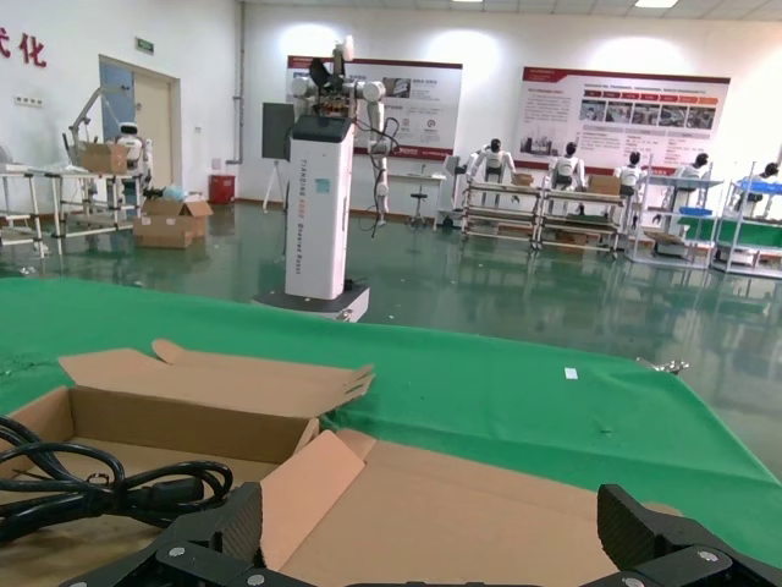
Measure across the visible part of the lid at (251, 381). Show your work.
True size ≈ 32.8 cm
Opposite edges: (63, 357), (359, 396)
Size in pixels = √((359 − 63)² + (396 − 357)²) = 299 px
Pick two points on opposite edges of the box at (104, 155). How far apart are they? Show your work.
True size ≈ 28.9 cm
Opposite edges: (104, 143), (104, 174)
Size in pixels = 174 − 143 = 31 px
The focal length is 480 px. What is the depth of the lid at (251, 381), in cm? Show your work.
Distance from the camera = focal length × true size ÷ size in pixels = 480 × 32.8 ÷ 299 = 52.7 cm
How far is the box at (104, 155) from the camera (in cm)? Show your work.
Distance from the camera = focal length × true size ÷ size in pixels = 480 × 28.9 ÷ 31 = 447.5 cm
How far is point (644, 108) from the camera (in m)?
5.880
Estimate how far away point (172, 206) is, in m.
4.780
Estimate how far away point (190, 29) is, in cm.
601.7
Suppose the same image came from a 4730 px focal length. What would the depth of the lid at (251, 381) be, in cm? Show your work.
Distance from the camera = focal length × true size ÷ size in pixels = 4730 × 32.8 ÷ 299 = 518.9 cm
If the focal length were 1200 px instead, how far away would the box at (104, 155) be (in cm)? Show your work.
Distance from the camera = focal length × true size ÷ size in pixels = 1200 × 28.9 ÷ 31 = 1118.7 cm
